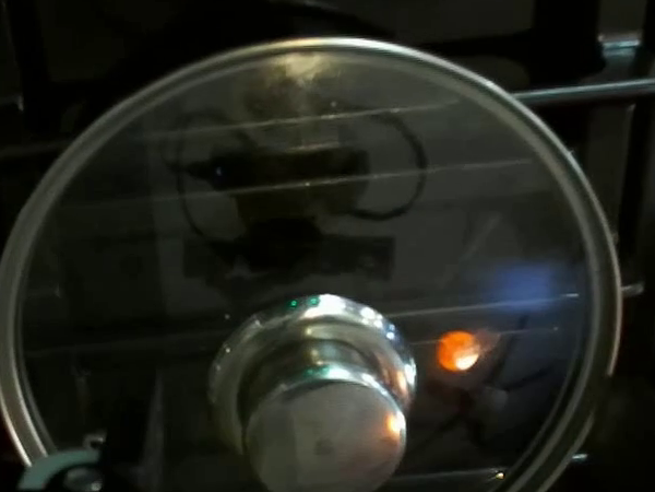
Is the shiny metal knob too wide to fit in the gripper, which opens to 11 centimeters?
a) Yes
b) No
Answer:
b
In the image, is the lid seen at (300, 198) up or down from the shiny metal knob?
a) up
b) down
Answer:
a
